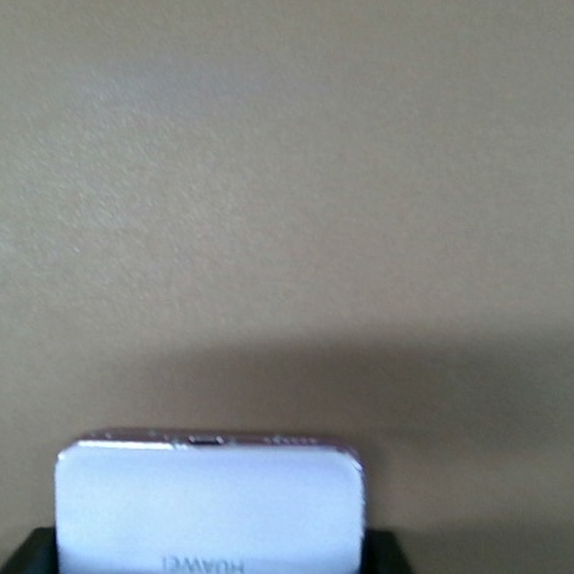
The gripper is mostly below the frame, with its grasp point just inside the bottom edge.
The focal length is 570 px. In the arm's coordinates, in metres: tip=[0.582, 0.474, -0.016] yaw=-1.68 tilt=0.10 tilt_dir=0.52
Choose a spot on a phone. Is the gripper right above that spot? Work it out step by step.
Phone: at (211, 570)
Going straight down, the gripper lands at: (220, 549)
Gap right in the image ≈ 0.001 m
Gap up in the image ≈ 0.007 m (measured in the arm's xy plane; from this camera angle, the point appears below the landing spot)
Image right, in the arm's axes = (cos(yaw), sin(yaw)) = (cos(-1.68), sin(-1.68)) = (-0.109, -0.994)
Image up, in the arm's axes = (-sin(yaw), cos(yaw)) = (0.994, -0.109)
Move = gap right * image right + gap up * image up = 0.001 * (-0.109, -0.994) + 0.007 * (0.994, -0.109) = (0.007, -0.002) m
New position = tip + move = (0.582, 0.474) + (0.007, -0.002) = (0.589, 0.472) m
Distance to move = sqrt(0.007^2 + (-0.002)^2) = 0.007 m
Lined up (within 0.02 m)? 0.007 < 0.02, so yes
